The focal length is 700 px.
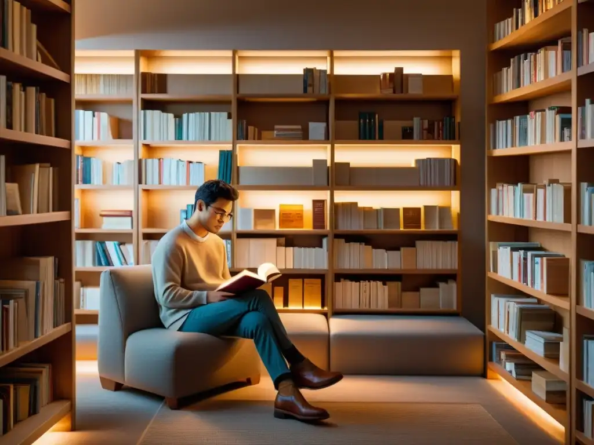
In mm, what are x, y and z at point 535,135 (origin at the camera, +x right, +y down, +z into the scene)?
(1500, -545, 4395)

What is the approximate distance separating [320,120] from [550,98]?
1.97 m

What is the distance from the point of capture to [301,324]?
531 centimetres

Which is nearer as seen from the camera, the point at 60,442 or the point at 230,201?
the point at 60,442

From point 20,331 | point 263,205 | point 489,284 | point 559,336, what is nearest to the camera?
point 20,331

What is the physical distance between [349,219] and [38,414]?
2.97 metres

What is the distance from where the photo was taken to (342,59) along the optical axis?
5.91m

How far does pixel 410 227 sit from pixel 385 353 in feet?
3.73

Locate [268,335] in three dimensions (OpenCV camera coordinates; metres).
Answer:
(-0.17, 0.68, 4.18)

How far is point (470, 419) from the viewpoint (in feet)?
13.4

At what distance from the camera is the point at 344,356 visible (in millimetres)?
5137

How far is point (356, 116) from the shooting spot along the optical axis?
6.00m

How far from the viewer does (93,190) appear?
19.9 feet

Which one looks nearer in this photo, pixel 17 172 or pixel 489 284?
pixel 17 172

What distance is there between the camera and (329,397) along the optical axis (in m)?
4.56

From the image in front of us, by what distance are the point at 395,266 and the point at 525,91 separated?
1870 millimetres

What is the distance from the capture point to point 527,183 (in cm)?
489

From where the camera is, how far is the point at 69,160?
3.73m

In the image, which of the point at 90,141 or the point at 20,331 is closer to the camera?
the point at 20,331

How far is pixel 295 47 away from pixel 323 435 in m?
3.29

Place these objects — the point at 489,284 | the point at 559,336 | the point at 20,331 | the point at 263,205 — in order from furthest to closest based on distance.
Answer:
the point at 263,205 → the point at 489,284 → the point at 559,336 → the point at 20,331

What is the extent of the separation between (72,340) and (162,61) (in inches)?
119

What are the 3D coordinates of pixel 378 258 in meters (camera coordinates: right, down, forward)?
(0.67, 0.30, 5.74)
